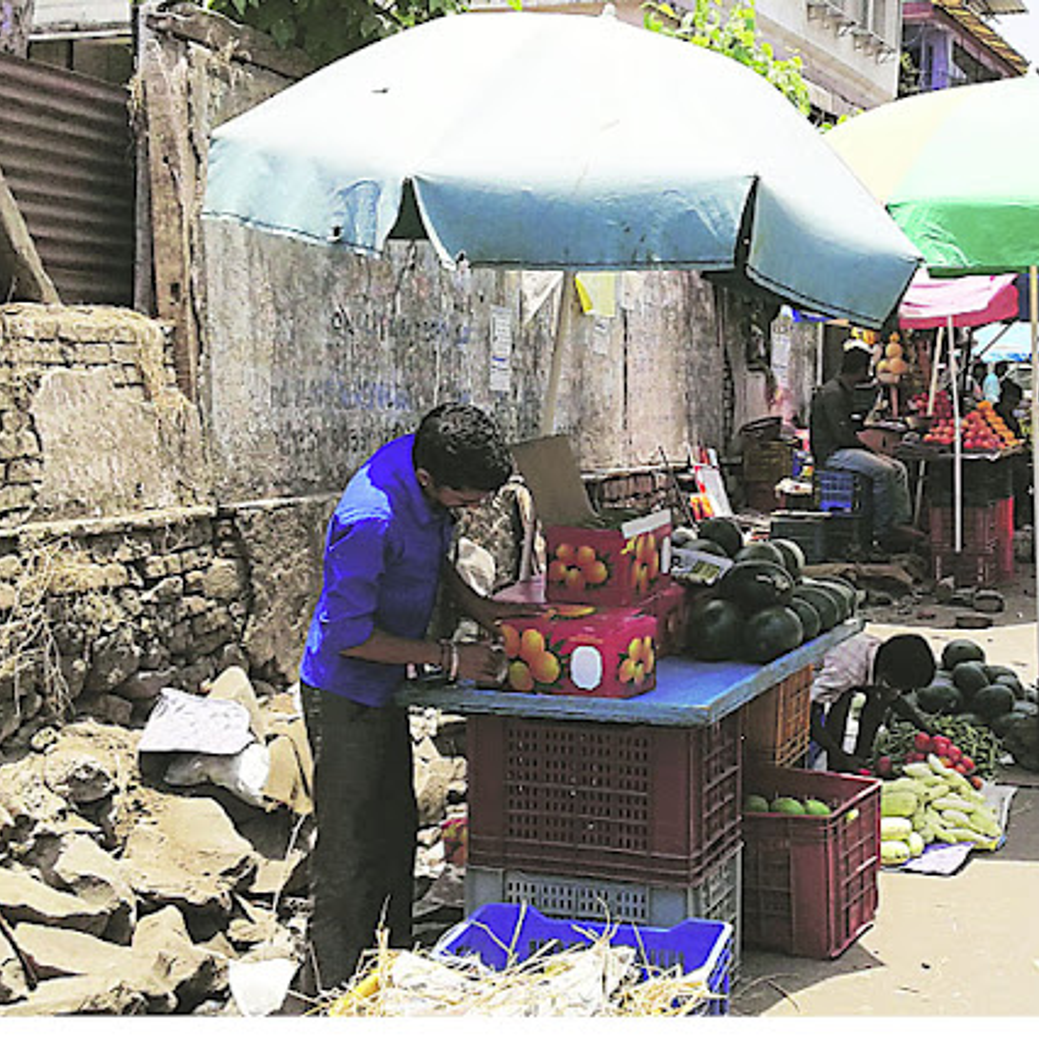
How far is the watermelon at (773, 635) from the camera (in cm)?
490.6
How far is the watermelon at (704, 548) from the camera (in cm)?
583.2
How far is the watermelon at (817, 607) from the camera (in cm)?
550.0
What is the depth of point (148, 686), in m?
6.754
